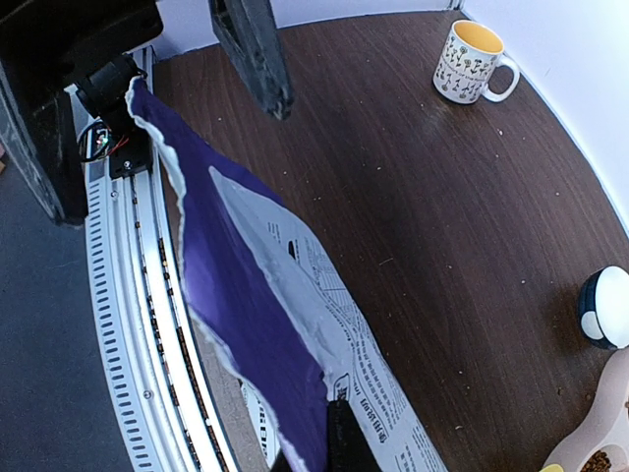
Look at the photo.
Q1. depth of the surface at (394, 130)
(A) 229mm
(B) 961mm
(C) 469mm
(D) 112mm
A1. C

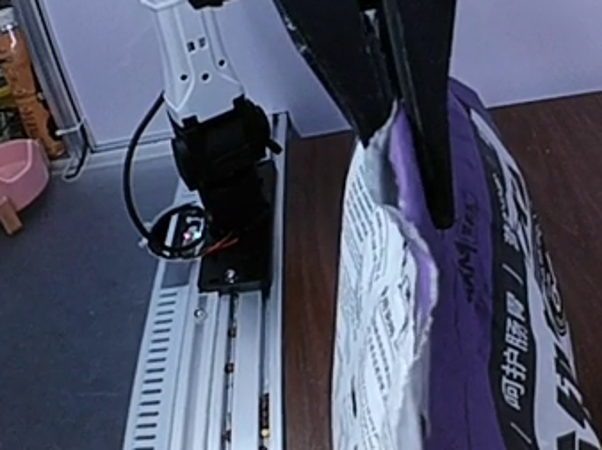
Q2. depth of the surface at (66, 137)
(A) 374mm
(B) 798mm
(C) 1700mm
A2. B

